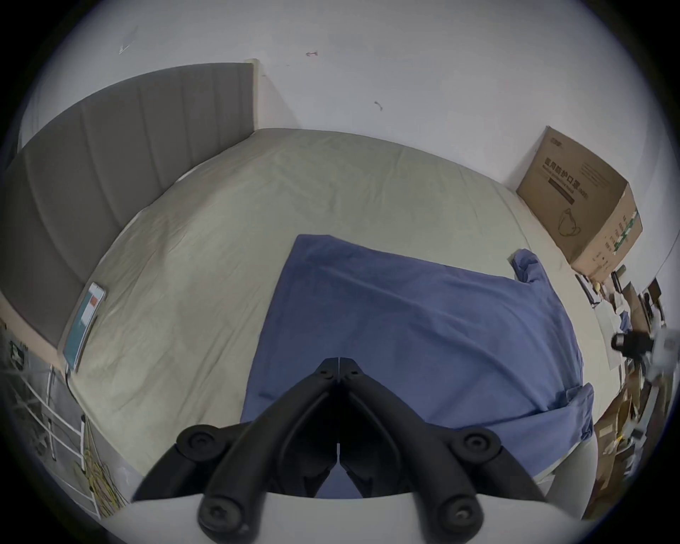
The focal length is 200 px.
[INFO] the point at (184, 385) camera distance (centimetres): 15.2
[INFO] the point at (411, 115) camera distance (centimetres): 70.0
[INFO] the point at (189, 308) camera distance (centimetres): 20.9
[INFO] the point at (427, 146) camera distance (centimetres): 79.4
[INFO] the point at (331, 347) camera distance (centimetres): 21.0
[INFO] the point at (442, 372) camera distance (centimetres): 20.2
